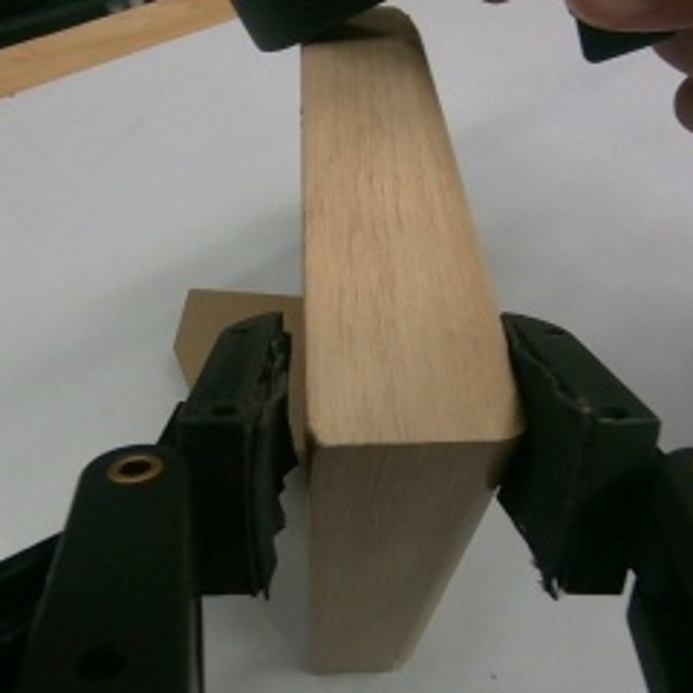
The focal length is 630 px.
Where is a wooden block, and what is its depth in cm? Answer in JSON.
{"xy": [414, 420], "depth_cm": 7.3}
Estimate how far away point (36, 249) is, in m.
0.27
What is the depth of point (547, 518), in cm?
7.5
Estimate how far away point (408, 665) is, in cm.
16.9
